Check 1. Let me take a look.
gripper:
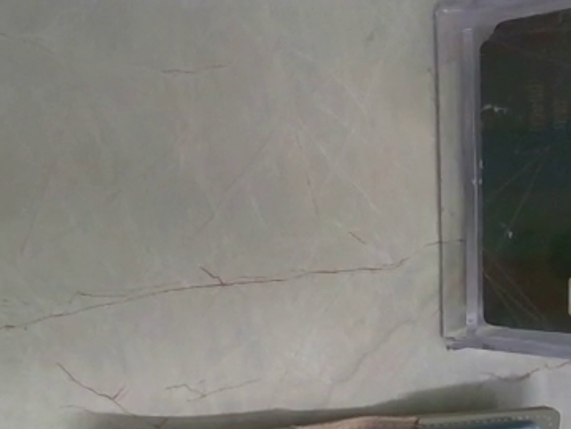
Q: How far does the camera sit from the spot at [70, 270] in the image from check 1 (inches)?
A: 5.4
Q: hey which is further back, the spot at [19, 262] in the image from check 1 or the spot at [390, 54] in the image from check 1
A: spot at [390, 54] in the image from check 1
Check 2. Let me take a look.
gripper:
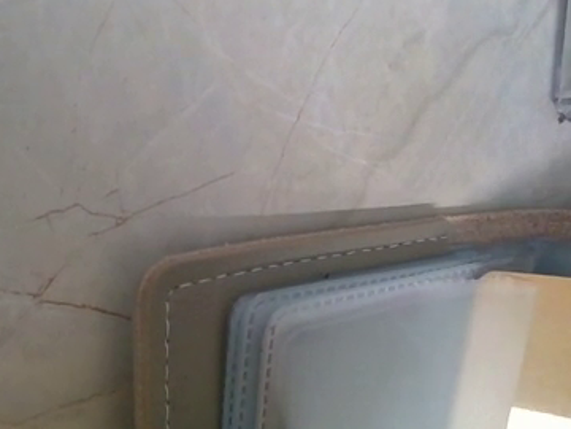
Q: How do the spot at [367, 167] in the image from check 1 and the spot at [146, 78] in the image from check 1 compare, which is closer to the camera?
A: spot at [146, 78] in the image from check 1
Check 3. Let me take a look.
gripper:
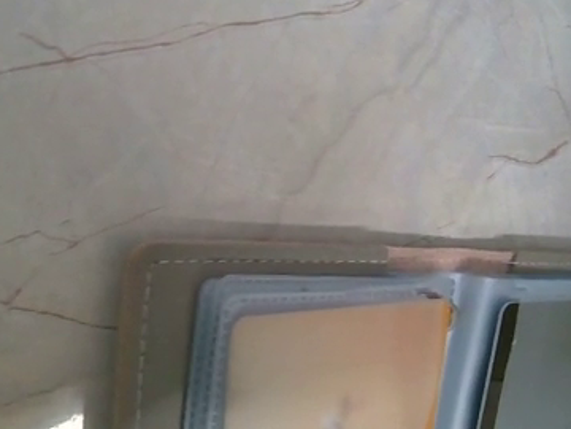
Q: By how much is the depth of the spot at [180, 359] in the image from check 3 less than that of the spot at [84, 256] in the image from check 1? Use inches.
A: 1.4
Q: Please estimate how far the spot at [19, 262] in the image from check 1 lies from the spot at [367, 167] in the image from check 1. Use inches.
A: 3.9
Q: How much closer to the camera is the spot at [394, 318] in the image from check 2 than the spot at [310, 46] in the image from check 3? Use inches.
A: 1.0
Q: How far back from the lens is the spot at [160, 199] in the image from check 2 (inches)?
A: 3.2
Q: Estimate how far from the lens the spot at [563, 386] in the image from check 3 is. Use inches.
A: 6.7
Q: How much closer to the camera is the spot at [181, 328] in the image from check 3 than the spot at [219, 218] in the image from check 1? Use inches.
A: 2.1
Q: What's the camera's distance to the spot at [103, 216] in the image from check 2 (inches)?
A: 3.0
